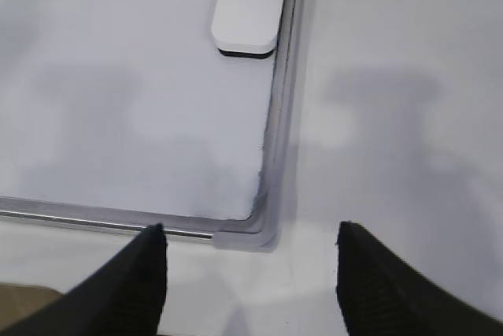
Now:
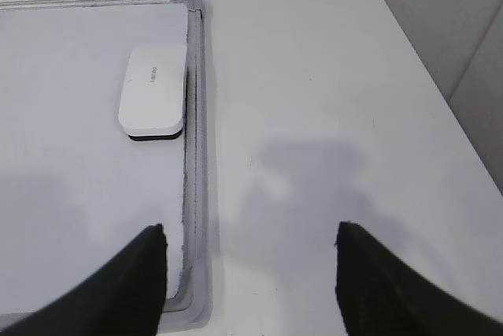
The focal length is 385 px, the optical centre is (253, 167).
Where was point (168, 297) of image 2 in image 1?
[240, 220]
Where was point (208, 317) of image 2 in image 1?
[277, 243]
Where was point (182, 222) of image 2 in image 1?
[262, 148]
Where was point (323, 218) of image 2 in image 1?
[412, 168]
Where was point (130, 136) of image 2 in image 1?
[220, 50]
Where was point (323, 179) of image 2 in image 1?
[420, 125]
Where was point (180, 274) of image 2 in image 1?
[255, 198]
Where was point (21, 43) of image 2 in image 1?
out of view
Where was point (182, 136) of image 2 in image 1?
[273, 56]
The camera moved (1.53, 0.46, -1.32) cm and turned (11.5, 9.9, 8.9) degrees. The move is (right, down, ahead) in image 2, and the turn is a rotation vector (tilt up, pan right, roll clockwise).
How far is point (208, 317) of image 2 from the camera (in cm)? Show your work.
Same point in image 1: (277, 243)
Lens distortion: small
Without the rotation = (277, 243) rotated by (-11.5, -9.9, -8.9) degrees = (228, 328)
Disparity in x = 228 − 208 = 20 px
Pixels from centre = 228 − 253 = -25 px
Depth = (focal length × move right − pixels from centre × move ahead) ÷ disparity = (385 × 1.53 − (-25) × (-1.32)) ÷ 20 = (589.05 − 33) ÷ 20 = 556.05 ÷ 20 = 27.8 cm
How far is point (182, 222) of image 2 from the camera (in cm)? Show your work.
Same point in image 1: (262, 148)
Lens distortion: small
Without the rotation = (262, 148) rotated by (-11.5, -9.9, -8.9) degrees = (198, 230)
Disparity in x = 198 − 182 = 16 px
Pixels from centre = 198 − 253 = -55 px
Depth = (focal length × move right − pixels from centre × move ahead) ÷ disparity = (385 × 1.53 − (-55) × (-1.32)) ÷ 16 = (589.05 − 72.6) ÷ 16 = 516.45 ÷ 16 = 32.3 cm
